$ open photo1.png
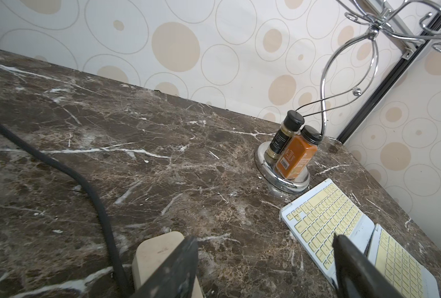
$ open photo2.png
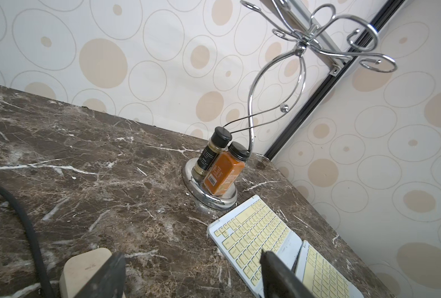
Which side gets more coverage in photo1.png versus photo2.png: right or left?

left

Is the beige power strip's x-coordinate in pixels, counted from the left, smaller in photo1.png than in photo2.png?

no

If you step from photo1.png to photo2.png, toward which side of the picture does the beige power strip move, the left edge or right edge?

left edge

